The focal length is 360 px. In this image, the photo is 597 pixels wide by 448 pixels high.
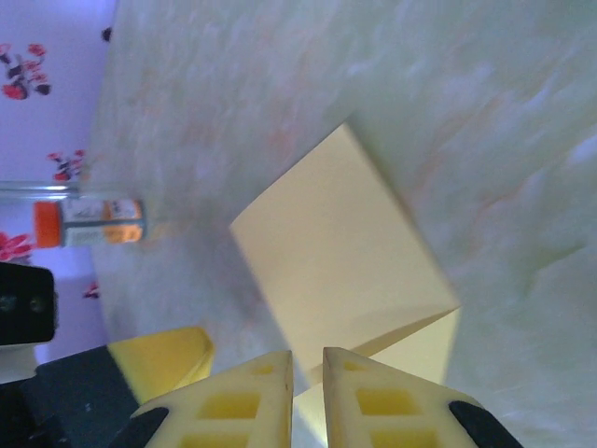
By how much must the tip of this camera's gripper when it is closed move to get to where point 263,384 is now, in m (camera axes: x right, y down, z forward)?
(-0.009, -0.005, -0.021)

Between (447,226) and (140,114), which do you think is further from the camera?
(140,114)

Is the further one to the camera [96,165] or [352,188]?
[96,165]

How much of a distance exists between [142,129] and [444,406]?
0.450 m

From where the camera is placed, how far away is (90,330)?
707 millimetres

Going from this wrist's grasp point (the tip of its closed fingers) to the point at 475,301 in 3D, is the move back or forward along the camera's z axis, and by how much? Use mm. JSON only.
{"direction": "forward", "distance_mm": 54}

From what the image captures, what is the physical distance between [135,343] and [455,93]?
0.171m

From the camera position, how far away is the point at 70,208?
394 mm

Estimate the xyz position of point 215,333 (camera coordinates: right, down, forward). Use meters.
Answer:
(-0.077, 0.097, 0.324)

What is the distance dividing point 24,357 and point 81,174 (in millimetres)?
621

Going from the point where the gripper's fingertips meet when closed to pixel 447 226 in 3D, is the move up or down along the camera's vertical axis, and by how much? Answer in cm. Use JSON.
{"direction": "up", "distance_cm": 3.6}

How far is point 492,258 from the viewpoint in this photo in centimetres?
14.1

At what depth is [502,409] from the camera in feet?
0.464

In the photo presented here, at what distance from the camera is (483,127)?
140 millimetres

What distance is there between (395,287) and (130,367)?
0.123 m

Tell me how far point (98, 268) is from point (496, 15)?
0.703 m

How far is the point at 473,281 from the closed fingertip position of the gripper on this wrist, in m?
0.088

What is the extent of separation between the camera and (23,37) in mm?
482

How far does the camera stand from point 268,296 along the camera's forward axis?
25.7cm

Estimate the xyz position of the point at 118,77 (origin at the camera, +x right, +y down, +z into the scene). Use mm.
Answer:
(-246, -198, 486)

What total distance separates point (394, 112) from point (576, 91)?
0.071 meters

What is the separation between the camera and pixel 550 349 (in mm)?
128

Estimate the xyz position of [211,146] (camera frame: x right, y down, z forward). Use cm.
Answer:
(-7.5, -6.6, 30.4)

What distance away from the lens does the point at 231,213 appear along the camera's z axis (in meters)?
0.286

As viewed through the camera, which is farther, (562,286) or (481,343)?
(481,343)

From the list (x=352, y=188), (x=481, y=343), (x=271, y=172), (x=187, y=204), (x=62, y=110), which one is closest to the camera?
(x=481, y=343)

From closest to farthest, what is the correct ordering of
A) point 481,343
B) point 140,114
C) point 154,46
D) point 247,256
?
point 481,343
point 247,256
point 154,46
point 140,114
